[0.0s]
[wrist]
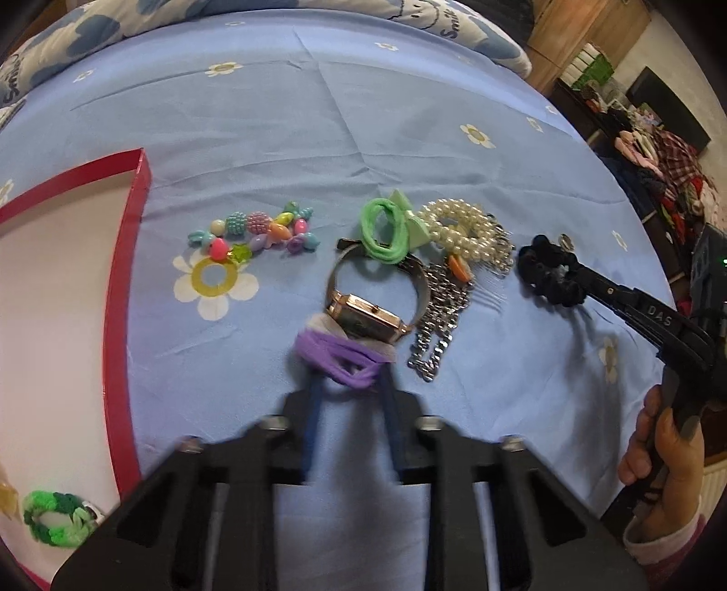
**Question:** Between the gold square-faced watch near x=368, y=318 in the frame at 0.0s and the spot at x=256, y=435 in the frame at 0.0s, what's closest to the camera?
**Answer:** The spot at x=256, y=435 in the frame at 0.0s.

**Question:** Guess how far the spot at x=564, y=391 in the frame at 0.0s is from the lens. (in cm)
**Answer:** Around 16 cm.

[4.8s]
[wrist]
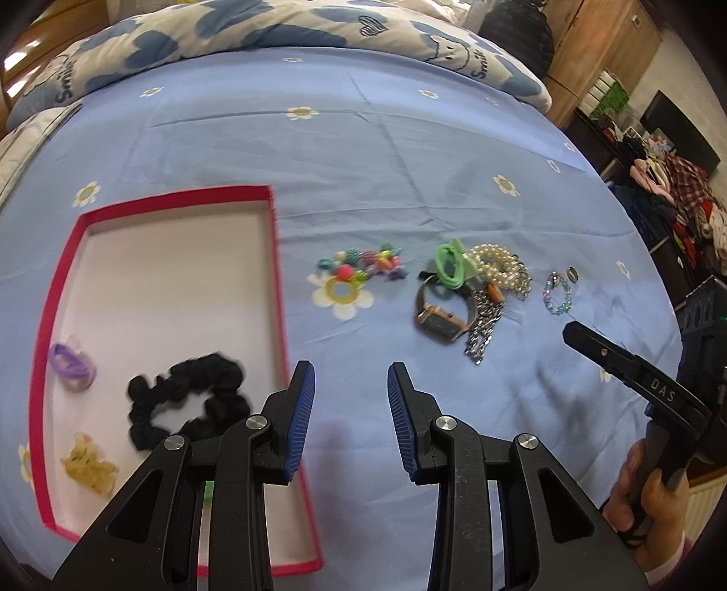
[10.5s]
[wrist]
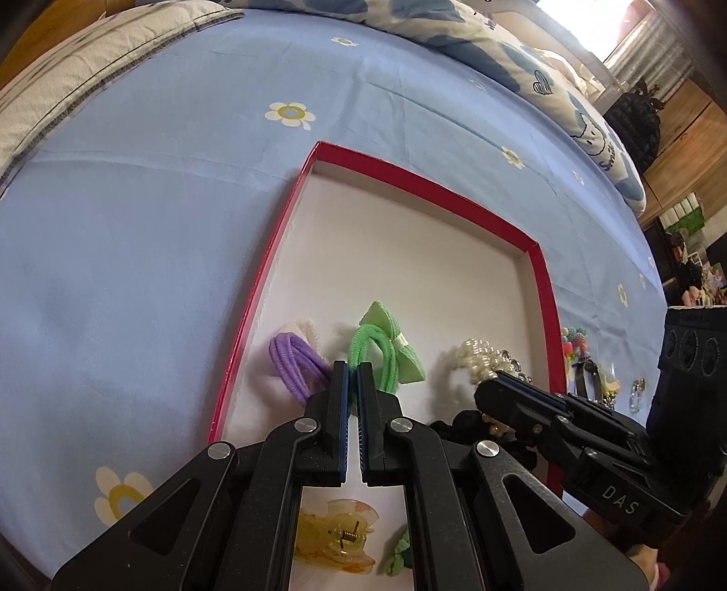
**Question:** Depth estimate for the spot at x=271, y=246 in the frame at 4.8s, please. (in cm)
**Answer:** Around 22 cm.

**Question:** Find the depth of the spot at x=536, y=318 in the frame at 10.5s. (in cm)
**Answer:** Around 20 cm.

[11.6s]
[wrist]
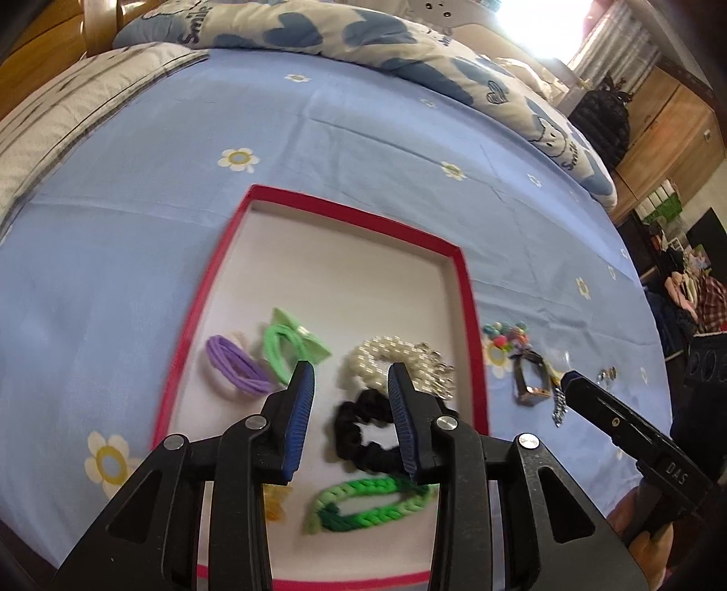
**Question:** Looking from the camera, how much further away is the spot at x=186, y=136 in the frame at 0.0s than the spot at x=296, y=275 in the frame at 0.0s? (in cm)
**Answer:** Around 3 cm.

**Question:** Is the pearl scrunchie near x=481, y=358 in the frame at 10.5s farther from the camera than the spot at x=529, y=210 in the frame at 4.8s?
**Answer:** No.

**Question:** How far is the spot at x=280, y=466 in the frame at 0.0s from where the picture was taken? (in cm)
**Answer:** Around 6 cm.

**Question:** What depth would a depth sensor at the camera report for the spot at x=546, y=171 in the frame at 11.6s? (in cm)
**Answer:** Around 65 cm.

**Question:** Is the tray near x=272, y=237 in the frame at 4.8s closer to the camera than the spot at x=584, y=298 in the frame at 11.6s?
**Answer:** Yes.

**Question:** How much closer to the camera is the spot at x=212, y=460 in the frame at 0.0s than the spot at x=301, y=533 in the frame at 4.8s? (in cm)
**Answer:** 6 cm.

